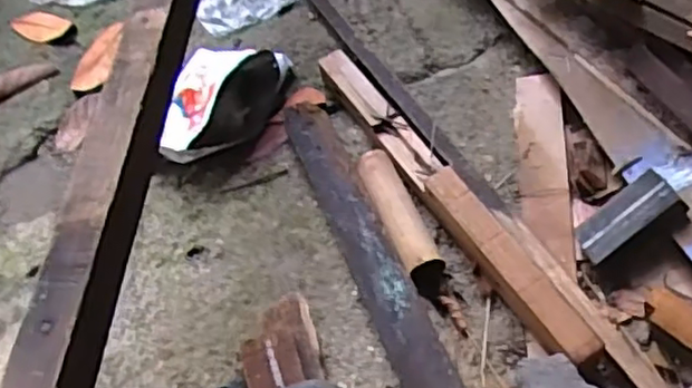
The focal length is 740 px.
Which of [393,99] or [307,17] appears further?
[307,17]

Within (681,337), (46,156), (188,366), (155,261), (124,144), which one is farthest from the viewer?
(46,156)

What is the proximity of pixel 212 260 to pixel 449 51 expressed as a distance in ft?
1.518

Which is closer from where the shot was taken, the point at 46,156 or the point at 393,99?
the point at 393,99

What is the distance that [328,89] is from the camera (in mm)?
1073

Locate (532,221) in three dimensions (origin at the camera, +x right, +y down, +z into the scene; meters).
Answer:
(0.224, 0.033, 0.877)

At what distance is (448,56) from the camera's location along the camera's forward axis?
3.626 feet

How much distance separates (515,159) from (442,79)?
19.3 cm

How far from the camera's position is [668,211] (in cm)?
79.6

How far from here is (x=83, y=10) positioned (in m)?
1.280

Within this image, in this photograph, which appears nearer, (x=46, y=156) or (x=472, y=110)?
(x=472, y=110)

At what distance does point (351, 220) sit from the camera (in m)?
0.901

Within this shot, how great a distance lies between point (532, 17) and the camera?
100.0 cm

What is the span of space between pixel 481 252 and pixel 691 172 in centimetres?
26.1

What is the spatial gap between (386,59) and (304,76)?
5.05 inches

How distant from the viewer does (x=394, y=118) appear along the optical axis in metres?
0.982

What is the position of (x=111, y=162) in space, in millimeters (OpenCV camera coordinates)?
(-200, -27, 654)

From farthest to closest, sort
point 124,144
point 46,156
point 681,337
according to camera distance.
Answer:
point 46,156 > point 681,337 > point 124,144

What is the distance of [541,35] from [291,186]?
0.391m

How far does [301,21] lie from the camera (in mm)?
1198

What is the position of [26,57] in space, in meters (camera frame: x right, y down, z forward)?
(-0.508, -0.217, 1.239)

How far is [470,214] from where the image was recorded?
2.834ft

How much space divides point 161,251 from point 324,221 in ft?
0.706
